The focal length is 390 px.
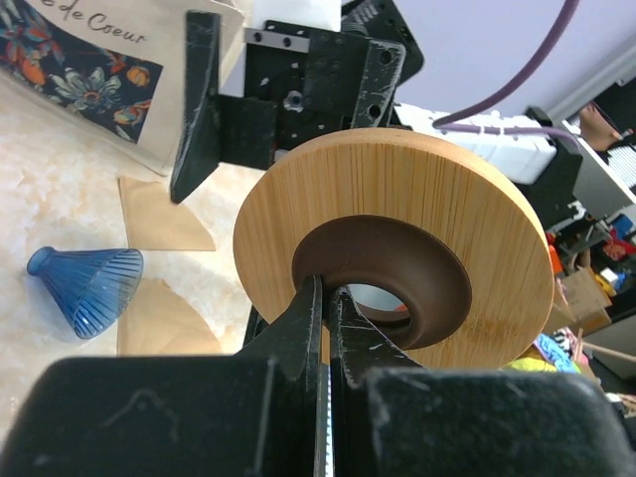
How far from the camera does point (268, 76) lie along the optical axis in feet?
0.90

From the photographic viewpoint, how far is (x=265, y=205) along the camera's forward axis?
13.1cm

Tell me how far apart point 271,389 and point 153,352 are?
426 millimetres

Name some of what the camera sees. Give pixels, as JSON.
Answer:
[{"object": "ring", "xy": [477, 258]}]

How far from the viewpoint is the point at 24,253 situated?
1.265 feet

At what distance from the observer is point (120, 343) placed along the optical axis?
15.59 inches

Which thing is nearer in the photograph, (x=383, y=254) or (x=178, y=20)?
(x=383, y=254)

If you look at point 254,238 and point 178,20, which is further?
point 178,20

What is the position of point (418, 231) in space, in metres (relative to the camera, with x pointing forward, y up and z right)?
(0.122, 0.003, 0.030)

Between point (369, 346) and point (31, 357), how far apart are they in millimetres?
381

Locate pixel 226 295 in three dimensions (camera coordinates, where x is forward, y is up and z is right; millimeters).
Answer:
(517, -75, -129)

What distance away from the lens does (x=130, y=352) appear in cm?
39.7

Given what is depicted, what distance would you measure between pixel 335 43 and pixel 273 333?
0.21 meters

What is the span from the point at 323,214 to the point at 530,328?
0.08 metres

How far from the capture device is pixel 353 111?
0.27 metres

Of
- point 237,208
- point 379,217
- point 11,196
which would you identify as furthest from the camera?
point 237,208

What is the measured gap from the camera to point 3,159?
0.43 metres

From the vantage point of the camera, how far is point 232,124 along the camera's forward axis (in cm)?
27.8
